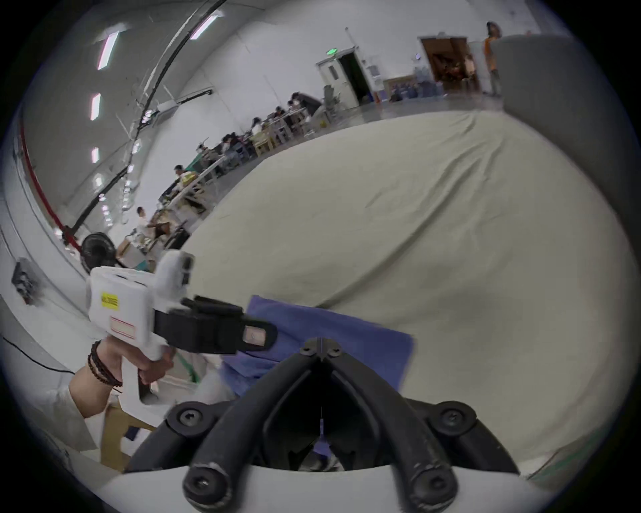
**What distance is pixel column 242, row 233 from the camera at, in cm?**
66.9 centimetres.

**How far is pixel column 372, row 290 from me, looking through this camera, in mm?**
303 millimetres.

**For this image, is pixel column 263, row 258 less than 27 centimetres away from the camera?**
No.

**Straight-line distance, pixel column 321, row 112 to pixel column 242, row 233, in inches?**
180.1 inches.

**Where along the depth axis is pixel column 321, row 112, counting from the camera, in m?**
3.719 metres.

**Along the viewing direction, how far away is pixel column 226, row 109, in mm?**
6023 millimetres.

